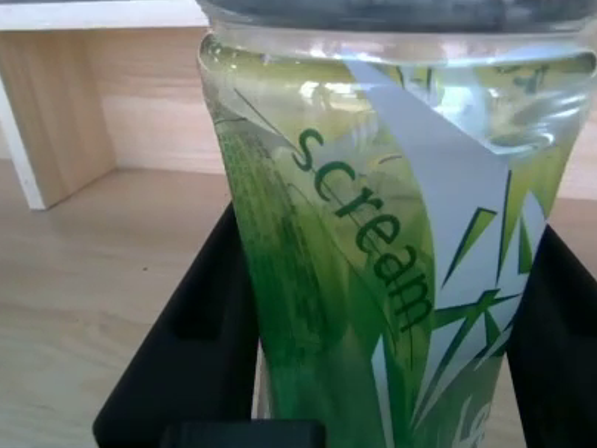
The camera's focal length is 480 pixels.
farther from camera (the green bottle at column 396, row 241 vs point column 62, row 330) - Point column 62, row 330
depth of point column 445, row 345 - 82 mm
estimated depth of point column 90, row 323 - 327 mm
point column 309, row 260 distance from the green bottle at column 396, row 241 - 15 mm
greater camera distance (point column 309, row 260, point column 175, row 210) - Point column 175, row 210
point column 548, row 305 distance to camera - 84 mm
distance between point column 548, row 305 and point column 175, row 210 - 403 mm
distance camera to point column 74, row 210 - 476 mm
